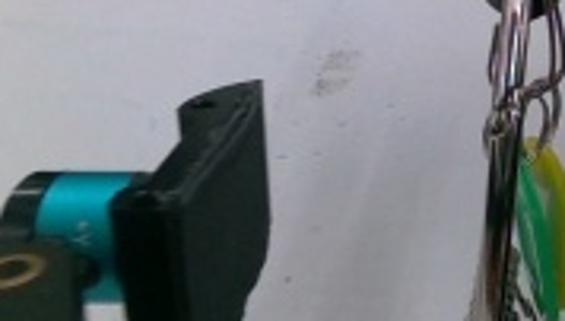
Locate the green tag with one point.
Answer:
(544, 236)

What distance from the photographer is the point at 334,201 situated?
0.362m

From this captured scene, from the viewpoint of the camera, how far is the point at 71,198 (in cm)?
8.6

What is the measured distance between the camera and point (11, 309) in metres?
0.068

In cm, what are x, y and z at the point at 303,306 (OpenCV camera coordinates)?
(1.1, 6.5, 31.7)

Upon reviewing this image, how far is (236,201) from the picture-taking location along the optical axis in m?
0.087

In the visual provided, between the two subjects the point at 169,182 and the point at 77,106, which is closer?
the point at 169,182

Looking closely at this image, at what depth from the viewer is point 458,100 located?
0.414m

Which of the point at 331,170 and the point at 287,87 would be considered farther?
the point at 287,87

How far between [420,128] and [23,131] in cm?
22.8

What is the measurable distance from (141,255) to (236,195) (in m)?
0.015

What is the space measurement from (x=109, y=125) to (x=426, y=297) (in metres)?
0.213

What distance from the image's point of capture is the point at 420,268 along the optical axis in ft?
1.067

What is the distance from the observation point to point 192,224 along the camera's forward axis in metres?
0.077

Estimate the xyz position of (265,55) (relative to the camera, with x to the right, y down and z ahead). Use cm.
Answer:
(-1.0, -7.0, 46.2)

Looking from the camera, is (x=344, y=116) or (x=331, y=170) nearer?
(x=331, y=170)

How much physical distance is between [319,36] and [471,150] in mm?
148

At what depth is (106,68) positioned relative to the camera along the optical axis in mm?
465
